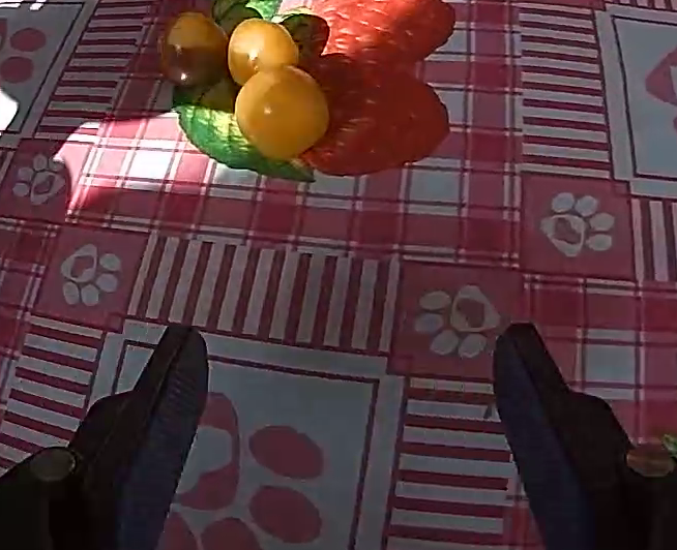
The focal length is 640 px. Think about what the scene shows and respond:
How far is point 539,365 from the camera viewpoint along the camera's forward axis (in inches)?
3.82

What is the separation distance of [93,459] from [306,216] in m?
0.098

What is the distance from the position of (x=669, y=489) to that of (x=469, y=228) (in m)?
0.098

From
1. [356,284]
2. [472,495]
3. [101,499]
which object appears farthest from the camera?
[356,284]

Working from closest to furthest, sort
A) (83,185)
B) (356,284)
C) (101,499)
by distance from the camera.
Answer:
(101,499)
(356,284)
(83,185)

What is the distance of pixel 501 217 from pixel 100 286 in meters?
0.105

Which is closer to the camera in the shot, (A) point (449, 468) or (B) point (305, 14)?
(A) point (449, 468)

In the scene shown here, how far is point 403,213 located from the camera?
160mm

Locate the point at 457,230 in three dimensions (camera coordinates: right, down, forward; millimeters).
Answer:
(29, -11, 156)

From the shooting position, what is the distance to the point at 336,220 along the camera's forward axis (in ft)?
0.530

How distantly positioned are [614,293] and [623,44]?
8.3 cm

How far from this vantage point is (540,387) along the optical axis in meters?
0.092

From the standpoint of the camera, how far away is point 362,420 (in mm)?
141

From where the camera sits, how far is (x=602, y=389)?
13.6cm

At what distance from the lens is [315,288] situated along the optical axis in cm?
15.5

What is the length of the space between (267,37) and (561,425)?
0.128m

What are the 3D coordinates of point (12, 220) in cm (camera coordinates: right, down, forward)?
(-9.8, -1.4, 17.4)

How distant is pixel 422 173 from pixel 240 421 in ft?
0.255

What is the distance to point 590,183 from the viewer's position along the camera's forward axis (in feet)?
0.513

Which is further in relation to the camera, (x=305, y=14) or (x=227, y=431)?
(x=305, y=14)

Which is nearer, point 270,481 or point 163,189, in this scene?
point 270,481

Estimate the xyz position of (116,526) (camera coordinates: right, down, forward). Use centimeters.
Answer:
(-2.6, 3.0, 6.8)

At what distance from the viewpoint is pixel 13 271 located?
16.7 centimetres
